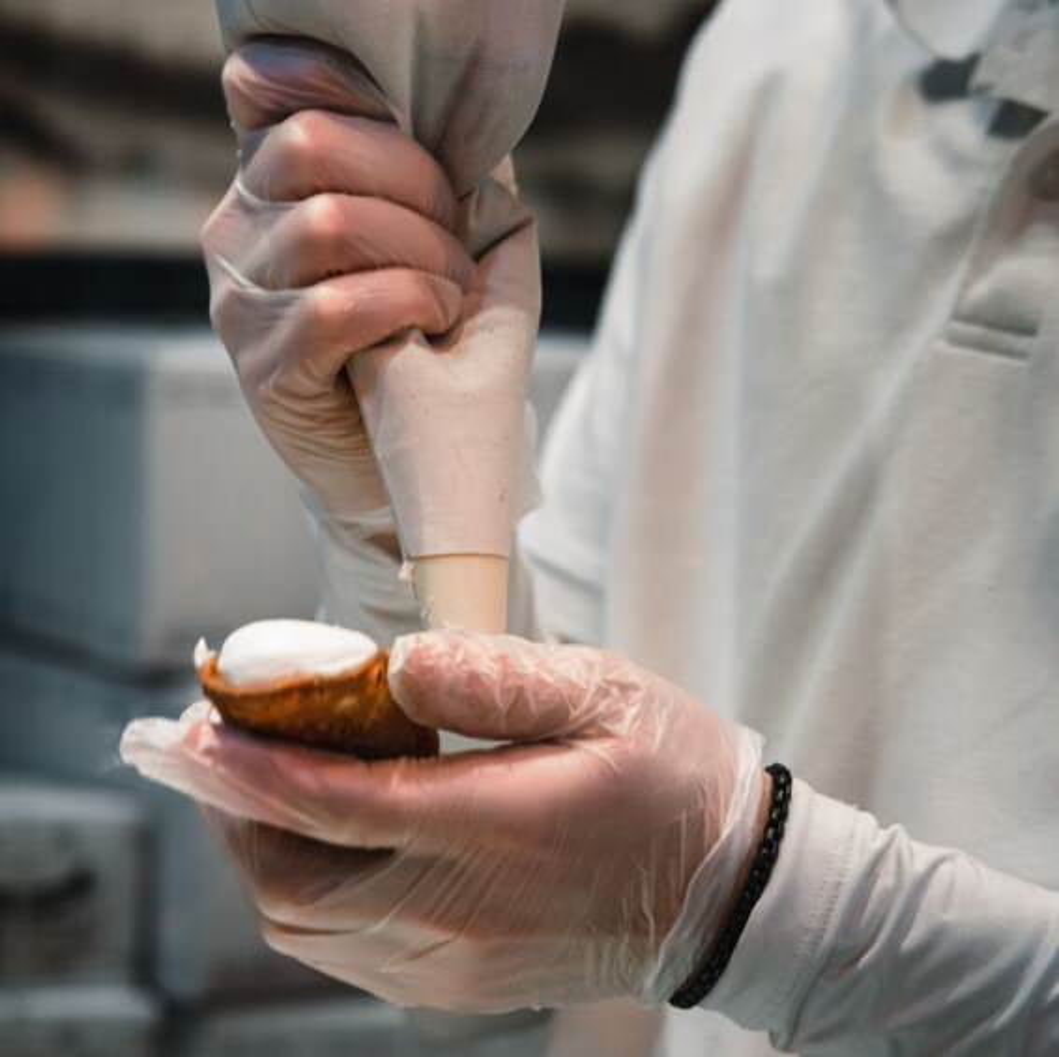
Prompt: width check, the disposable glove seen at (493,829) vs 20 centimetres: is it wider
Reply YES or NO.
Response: NO

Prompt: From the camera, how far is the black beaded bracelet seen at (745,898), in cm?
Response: That's 74 centimetres.

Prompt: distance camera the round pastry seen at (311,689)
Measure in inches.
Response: Roughly 26 inches from the viewpoint.

